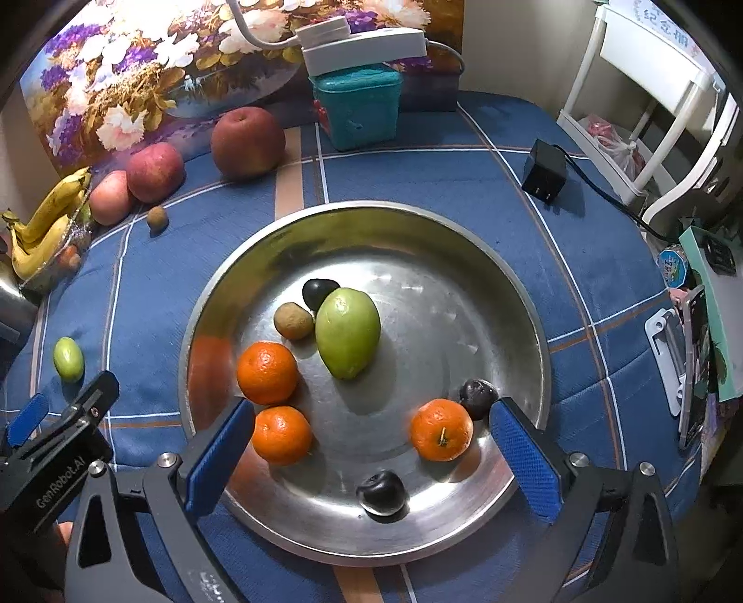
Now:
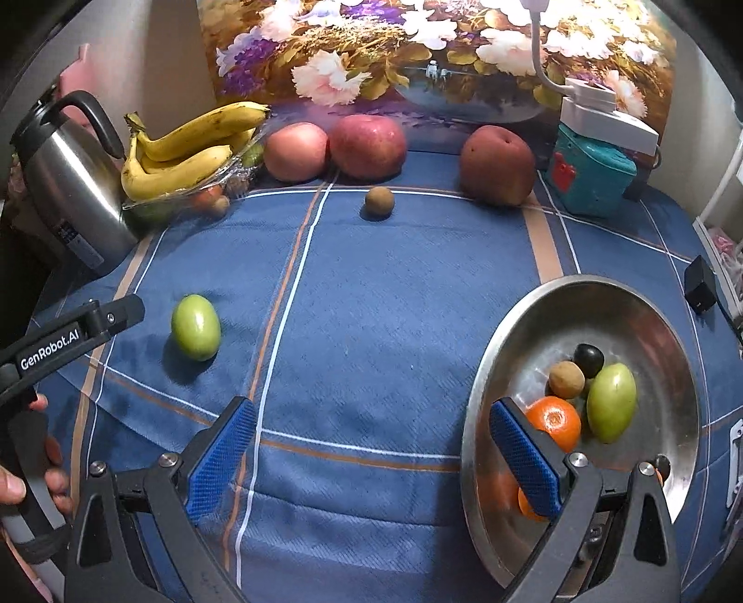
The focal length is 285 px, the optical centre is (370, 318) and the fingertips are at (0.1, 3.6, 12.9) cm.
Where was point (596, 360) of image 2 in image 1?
[320, 292]
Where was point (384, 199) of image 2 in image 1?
[157, 217]
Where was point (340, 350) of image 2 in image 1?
[135, 346]
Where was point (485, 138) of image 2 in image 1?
[219, 127]
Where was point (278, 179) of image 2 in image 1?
[105, 225]
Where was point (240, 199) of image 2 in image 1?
[86, 251]
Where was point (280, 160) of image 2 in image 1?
[99, 212]
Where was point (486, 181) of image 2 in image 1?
[228, 164]
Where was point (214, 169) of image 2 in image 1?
[60, 237]
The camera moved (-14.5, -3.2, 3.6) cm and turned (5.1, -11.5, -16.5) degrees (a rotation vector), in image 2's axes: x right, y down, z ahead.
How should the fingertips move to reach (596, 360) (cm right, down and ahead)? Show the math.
Same point in image 1: (320, 292)
Lens distortion: too large to triangulate
Depth ≈ 14.5 cm
Right of the camera ≈ 15.2 cm
Down from the camera ≈ 2.8 cm
From the fingertips = (right, down, depth) − fingertips = (15.2, 2.8, 14.5) − (0.1, 3.6, 12.9) = (15.1, -0.8, 1.6) cm
Between the fingers? no
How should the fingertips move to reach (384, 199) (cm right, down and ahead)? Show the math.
Same point in image 1: (157, 217)
Lens distortion: too large to triangulate
Depth ≈ 22.3 cm
Right of the camera ≈ 1.2 cm
Down from the camera ≈ -9.9 cm
From the fingertips = (right, down, depth) − fingertips = (1.2, -9.9, 22.3) − (0.1, 3.6, 12.9) = (1.1, -13.5, 9.4) cm
Between the fingers? no
